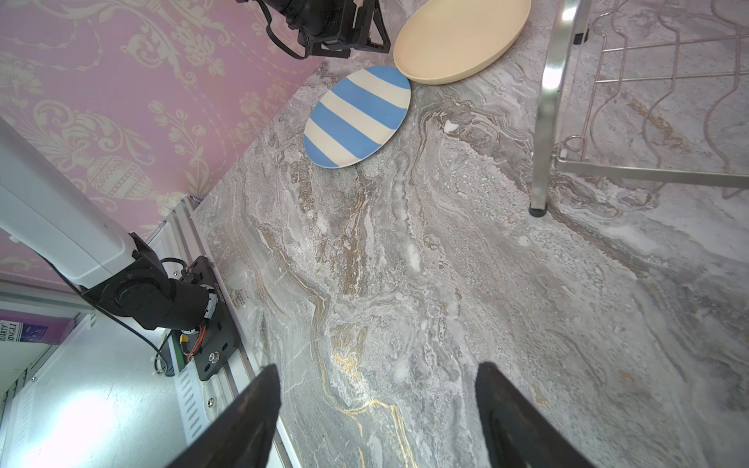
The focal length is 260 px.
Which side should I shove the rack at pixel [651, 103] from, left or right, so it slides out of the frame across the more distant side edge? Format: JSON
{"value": "right"}
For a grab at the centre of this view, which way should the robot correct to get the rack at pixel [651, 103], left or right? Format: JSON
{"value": "right"}
